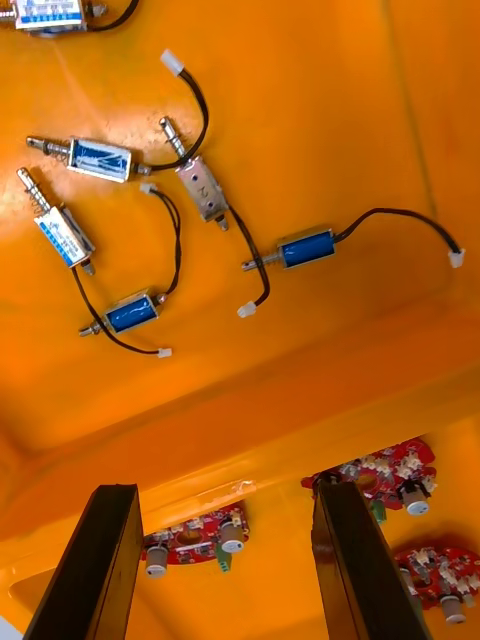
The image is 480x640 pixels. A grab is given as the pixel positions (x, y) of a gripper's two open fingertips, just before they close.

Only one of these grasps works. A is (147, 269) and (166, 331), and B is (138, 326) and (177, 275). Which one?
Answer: A

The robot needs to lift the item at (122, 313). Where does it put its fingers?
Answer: [[120, 278], [154, 333]]

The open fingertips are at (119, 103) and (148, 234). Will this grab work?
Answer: Yes

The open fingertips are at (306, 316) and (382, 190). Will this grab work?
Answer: No

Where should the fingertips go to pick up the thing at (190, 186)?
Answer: [[149, 222], [232, 77]]

